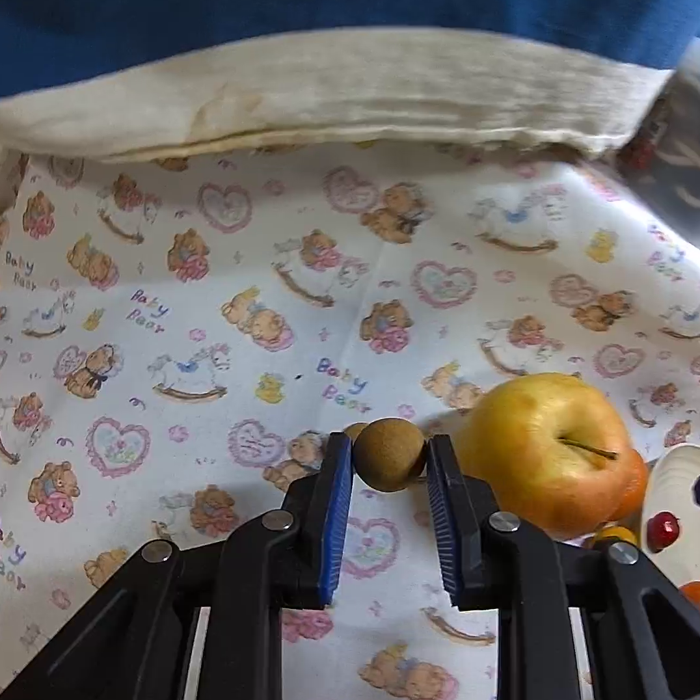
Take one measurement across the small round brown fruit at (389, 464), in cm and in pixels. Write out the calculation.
Real size ~ 2.3 cm
Edges: (387, 418), (391, 492)
Apparent size = sqrt((391 - 387)**2 + (492 - 418)**2) = 74 px
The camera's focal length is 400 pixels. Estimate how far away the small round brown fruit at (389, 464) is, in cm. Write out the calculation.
Distance = focal length * real size / apparent size = 400 * 2.3 / 74 = 12.4 cm
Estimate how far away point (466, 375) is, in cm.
24.9
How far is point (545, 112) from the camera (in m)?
0.125
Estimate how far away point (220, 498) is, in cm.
16.8
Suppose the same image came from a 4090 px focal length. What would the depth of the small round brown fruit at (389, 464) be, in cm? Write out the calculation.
Distance = focal length * real size / apparent size = 4090 * 2.3 / 74 = 127.1 cm
